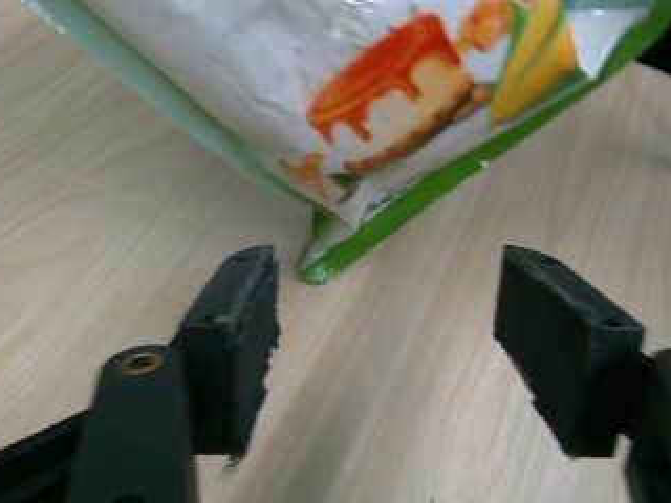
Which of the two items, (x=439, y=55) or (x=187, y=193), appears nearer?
(x=439, y=55)

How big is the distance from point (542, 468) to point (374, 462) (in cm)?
5.9

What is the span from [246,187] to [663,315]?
0.192 m

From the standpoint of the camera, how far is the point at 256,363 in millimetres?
82

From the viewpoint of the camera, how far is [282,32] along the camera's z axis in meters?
0.109

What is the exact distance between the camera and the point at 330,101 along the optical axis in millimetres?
117

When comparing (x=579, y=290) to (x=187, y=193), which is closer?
(x=579, y=290)

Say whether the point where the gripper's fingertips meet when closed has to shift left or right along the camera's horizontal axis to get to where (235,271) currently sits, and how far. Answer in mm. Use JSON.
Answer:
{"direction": "left", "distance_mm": 32}

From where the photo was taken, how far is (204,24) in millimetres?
108

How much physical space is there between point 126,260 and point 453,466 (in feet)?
0.458

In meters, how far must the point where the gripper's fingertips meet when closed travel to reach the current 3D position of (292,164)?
0.044

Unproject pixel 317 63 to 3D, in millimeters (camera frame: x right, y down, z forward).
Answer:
(-4, -46, 112)

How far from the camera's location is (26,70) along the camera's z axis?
0.735 ft

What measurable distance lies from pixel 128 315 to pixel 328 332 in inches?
2.82

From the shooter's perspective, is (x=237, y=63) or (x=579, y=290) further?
(x=237, y=63)

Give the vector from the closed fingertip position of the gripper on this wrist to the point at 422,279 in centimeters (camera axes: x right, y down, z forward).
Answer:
(2.3, 0.4, 7.5)

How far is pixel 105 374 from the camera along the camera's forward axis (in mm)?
65

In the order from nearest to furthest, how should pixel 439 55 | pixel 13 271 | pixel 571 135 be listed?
pixel 439 55
pixel 13 271
pixel 571 135

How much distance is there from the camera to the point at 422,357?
0.556 ft

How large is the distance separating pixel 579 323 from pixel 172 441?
63 mm

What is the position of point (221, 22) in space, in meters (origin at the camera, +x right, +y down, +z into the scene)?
(-0.027, -0.054, 0.108)

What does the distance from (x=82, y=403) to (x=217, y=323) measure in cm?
10.4

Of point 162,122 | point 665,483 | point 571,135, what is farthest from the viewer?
point 571,135

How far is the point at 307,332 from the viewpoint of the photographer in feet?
0.555

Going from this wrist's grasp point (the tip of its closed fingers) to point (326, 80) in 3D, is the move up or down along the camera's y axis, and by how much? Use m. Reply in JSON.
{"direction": "up", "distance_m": 0.050}

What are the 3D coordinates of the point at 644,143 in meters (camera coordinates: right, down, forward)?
(0.181, -0.063, 0.260)

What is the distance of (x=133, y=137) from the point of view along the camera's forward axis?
21.0 centimetres
